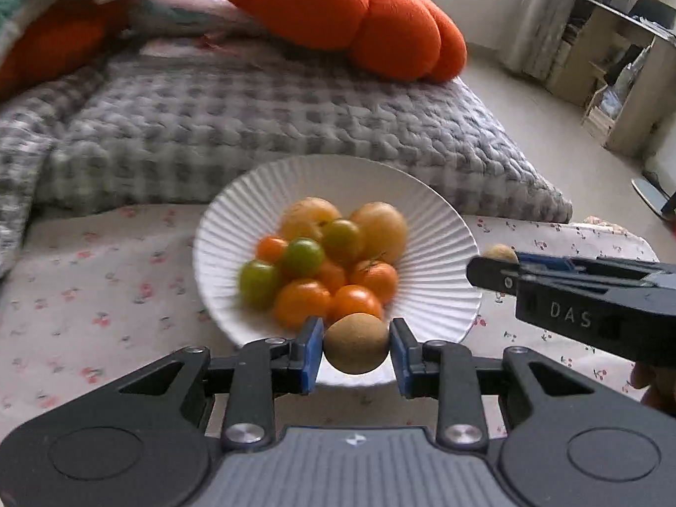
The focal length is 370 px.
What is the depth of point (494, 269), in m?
0.184
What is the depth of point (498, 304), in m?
0.311
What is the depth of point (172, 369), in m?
0.084
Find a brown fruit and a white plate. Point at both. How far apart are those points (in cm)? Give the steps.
Brown fruit: pixel (355, 343), depth ≈ 13.9 cm
White plate: pixel (453, 244), depth ≈ 29.2 cm
Offset across the image ≈ 8.8 cm
Depth offset = 29.2 - 13.9 = 15.3 cm
Distance = √(offset across the image² + depth offset²) = √(8.8² + 15.3²) = 17.7 cm
